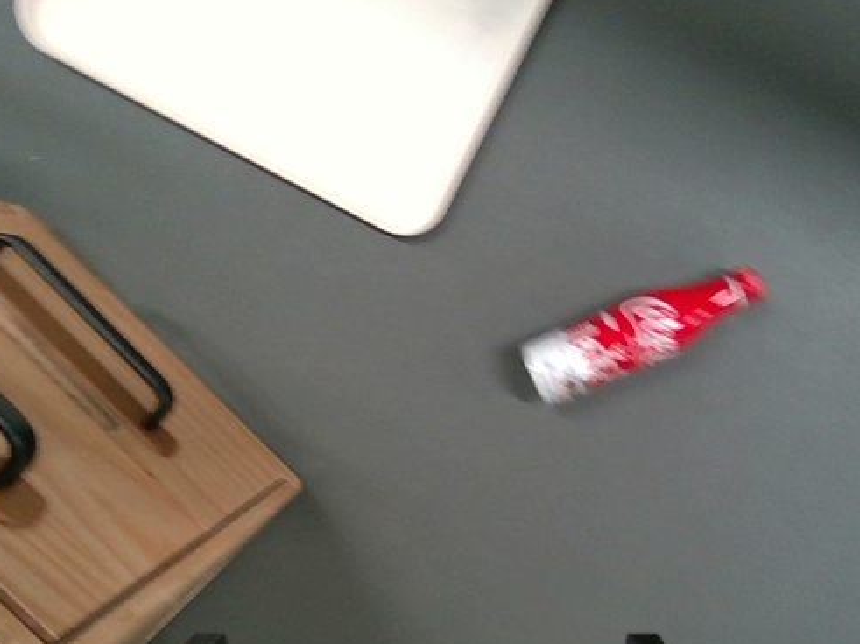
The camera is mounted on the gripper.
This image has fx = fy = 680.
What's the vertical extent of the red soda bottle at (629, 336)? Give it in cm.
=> I'd say 5.1 cm.
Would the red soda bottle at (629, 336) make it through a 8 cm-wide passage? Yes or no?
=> yes
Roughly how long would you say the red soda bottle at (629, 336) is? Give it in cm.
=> I'd put the red soda bottle at (629, 336) at 19.3 cm.
